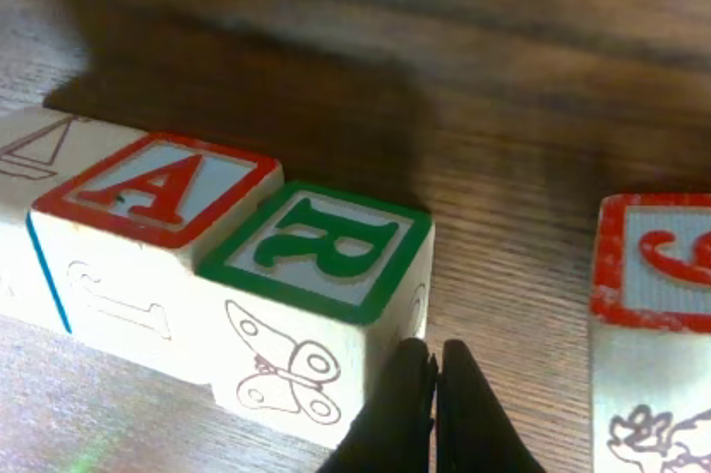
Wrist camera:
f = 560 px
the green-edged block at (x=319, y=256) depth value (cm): 8.7
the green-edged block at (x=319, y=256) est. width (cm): 2.9
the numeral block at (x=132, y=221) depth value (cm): 8.6
